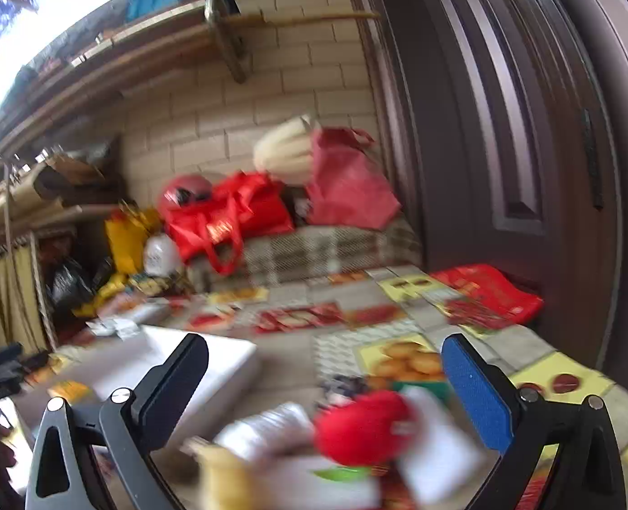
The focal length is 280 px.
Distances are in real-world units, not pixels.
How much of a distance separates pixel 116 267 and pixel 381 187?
1.063 m

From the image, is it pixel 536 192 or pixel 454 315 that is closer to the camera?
pixel 454 315

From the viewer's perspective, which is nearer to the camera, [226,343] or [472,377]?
[472,377]

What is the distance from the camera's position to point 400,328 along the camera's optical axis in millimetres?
409

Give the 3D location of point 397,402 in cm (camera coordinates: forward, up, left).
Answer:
(16.1, -9.8, -5.4)

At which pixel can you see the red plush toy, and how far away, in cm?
(361, 427), 14.3 cm

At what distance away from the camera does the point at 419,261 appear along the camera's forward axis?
833 millimetres

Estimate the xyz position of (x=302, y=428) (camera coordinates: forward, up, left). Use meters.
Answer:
(0.209, -0.151, 0.011)

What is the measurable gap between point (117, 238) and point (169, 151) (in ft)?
1.600

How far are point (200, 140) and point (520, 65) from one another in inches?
48.66

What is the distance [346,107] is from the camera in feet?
3.659

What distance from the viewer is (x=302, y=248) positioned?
2.783ft

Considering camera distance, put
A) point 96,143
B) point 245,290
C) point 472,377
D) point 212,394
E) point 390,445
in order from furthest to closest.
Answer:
point 96,143 > point 245,290 > point 212,394 > point 390,445 > point 472,377

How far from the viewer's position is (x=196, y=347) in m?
0.094

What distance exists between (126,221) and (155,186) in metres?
0.288

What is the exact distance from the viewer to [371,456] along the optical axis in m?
0.137

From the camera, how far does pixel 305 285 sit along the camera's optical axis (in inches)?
28.33

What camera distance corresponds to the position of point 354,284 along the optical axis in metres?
0.661
